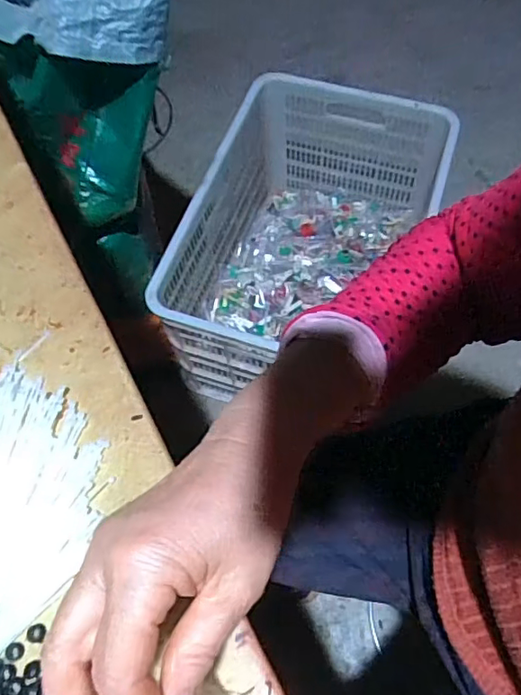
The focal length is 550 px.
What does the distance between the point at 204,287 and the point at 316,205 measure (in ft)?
1.186

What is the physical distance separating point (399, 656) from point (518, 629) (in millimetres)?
709

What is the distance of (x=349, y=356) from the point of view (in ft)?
0.965

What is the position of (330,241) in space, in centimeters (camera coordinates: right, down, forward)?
(14.7, -21.9, 115.9)

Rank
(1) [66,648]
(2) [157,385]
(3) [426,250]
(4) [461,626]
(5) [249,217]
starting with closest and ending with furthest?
(1) [66,648] → (3) [426,250] → (4) [461,626] → (2) [157,385] → (5) [249,217]

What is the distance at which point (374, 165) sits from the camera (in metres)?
1.250

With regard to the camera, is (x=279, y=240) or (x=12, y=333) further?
(x=279, y=240)

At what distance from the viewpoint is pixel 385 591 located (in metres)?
0.530

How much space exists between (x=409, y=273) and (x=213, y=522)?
202mm

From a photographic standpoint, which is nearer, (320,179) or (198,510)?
(198,510)

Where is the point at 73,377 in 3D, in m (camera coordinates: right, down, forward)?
(-0.130, 0.022, 0.389)

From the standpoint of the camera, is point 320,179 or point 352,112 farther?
point 320,179

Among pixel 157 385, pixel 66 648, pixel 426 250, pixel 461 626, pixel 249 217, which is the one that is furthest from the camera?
pixel 249 217

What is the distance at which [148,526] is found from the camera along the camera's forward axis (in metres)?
0.211

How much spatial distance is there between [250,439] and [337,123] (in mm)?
1080

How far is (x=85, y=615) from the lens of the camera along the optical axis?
0.213m

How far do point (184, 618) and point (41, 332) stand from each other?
0.849 feet

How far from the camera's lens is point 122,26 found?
0.615 meters

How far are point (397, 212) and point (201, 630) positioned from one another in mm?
1198

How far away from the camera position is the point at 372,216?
1.307 m

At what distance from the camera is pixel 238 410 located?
0.863 ft

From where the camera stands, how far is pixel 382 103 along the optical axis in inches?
43.11

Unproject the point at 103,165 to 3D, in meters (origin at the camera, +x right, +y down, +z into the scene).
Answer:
(-0.206, -0.238, 0.746)
